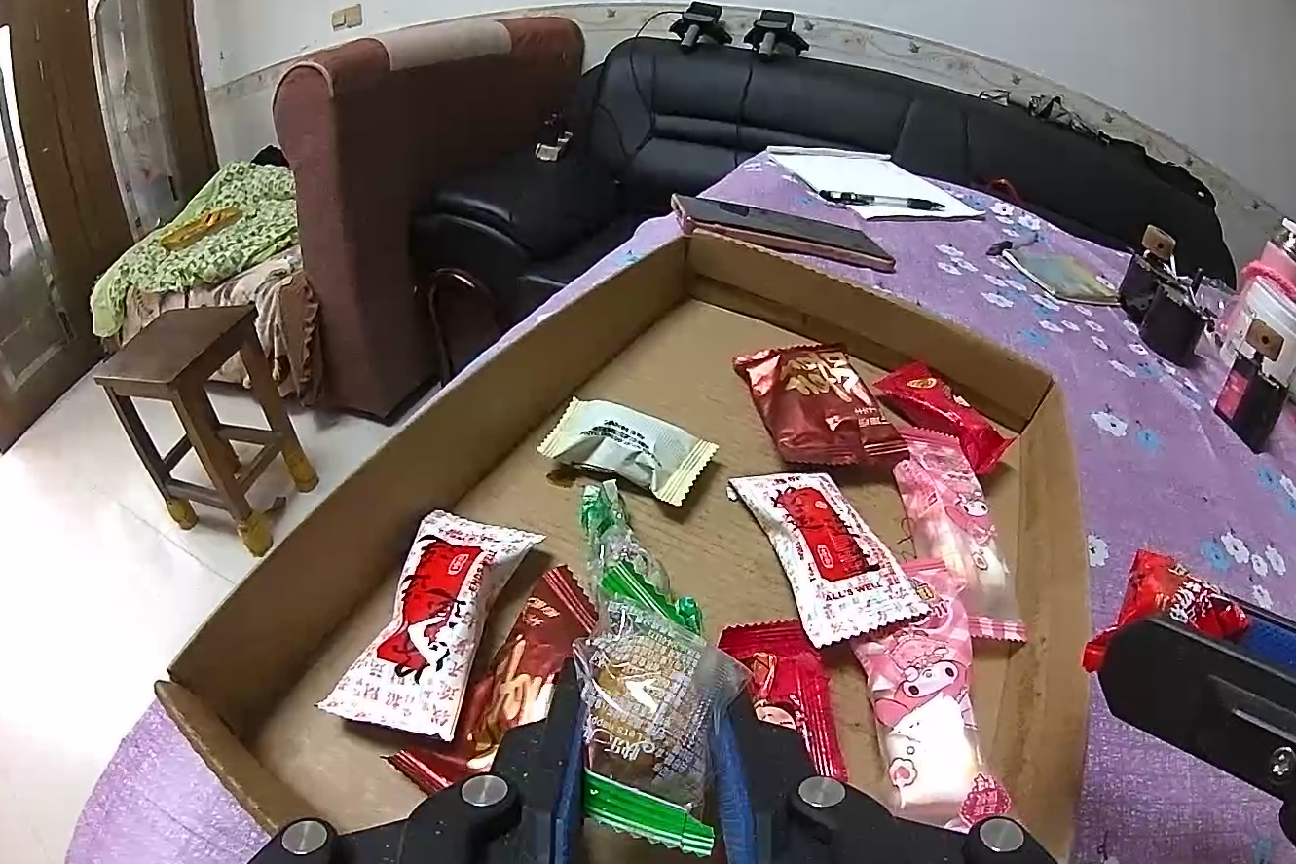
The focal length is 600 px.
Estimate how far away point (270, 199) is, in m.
1.63
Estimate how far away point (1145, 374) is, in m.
0.33
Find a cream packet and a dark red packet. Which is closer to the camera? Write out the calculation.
Cream packet: at (626, 450), depth ≈ 19.7 cm
Dark red packet: at (816, 401), depth ≈ 22.0 cm
Depths: 19.7 < 22.0
Closer to the camera: cream packet
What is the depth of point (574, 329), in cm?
23.2
